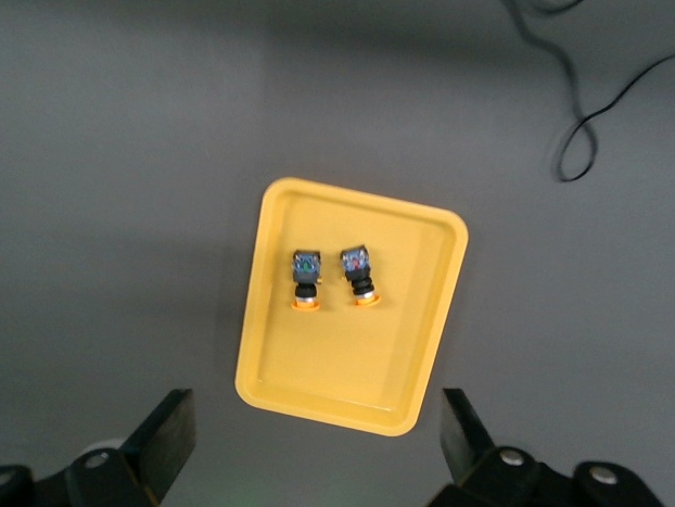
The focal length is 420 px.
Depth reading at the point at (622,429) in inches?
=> 24.0 in from the camera.
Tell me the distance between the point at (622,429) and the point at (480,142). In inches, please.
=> 18.5 in
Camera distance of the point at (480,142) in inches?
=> 20.9 in from the camera.
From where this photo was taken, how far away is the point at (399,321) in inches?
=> Estimated at 23.4 in.
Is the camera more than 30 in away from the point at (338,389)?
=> no
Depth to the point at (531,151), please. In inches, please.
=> Roughly 20.8 in from the viewpoint.
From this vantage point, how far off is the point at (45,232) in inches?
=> Its depth is about 23.7 in.
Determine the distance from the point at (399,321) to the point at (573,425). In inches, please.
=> About 12.0 in apart.
